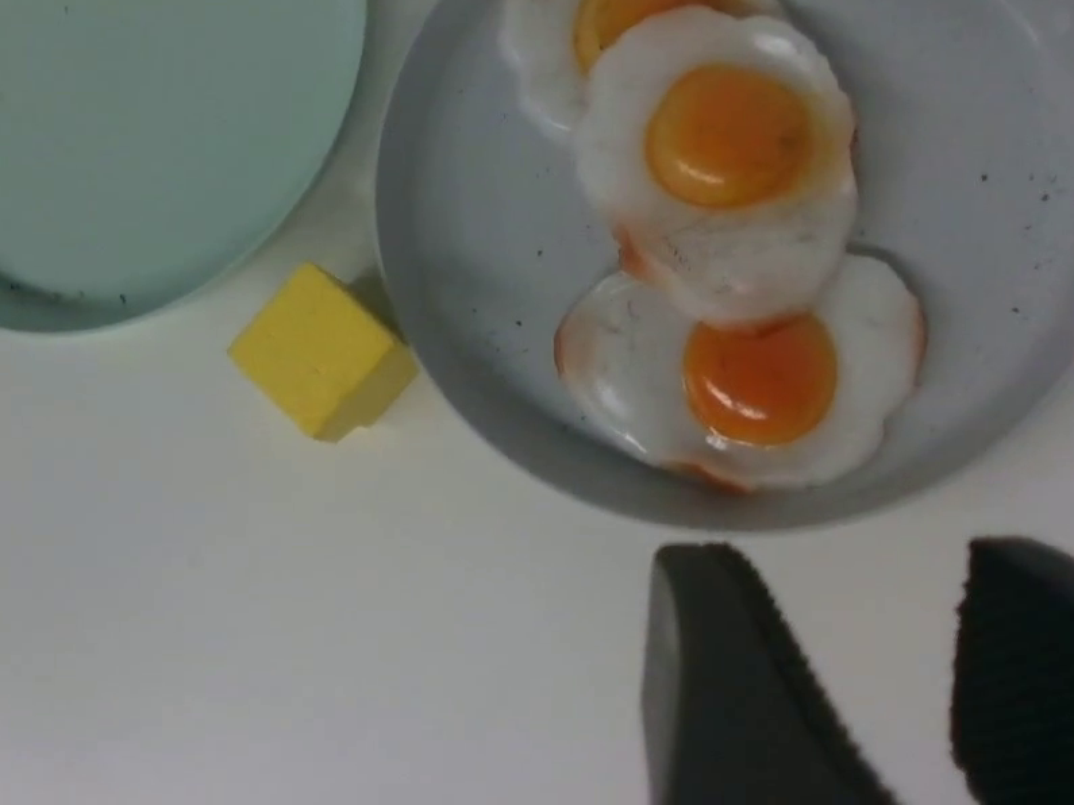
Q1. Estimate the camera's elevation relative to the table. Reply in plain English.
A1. The lens's height over the table is 0.337 meters.

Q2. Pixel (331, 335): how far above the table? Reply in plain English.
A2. Pixel (331, 335) is 0.033 meters above the table.

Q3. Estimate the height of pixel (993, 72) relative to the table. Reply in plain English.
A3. Pixel (993, 72) is 0.000 meters above the table.

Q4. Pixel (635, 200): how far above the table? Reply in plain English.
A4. Relative to the table, the height of pixel (635, 200) is 0.021 meters.

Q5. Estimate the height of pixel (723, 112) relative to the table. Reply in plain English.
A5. Relative to the table, the height of pixel (723, 112) is 0.023 meters.

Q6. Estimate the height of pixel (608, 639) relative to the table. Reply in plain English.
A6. Measured up from the table, pixel (608, 639) is at 0.000 meters.

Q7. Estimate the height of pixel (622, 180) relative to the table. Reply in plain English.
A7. Relative to the table, the height of pixel (622, 180) is 0.021 meters.

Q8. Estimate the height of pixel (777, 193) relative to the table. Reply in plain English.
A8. Pixel (777, 193) is 0.018 meters above the table.

